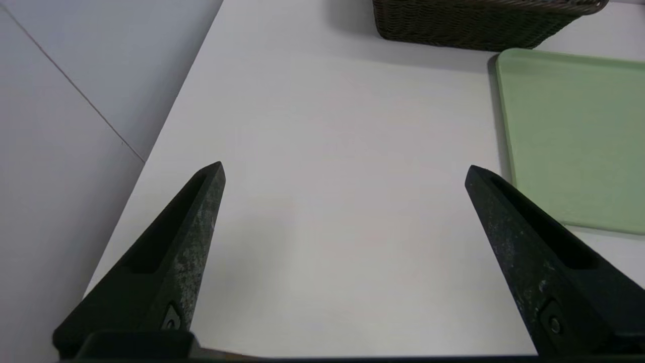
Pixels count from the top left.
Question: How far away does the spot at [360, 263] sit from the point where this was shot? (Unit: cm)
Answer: 32.5 cm.

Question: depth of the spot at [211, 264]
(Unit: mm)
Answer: 324 mm.

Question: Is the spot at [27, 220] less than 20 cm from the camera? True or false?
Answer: False.

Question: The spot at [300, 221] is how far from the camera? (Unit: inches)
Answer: 13.7 in.

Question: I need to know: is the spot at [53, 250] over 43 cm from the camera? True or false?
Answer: False.

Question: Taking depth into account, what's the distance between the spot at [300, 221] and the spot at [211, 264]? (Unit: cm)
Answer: 9.9 cm.

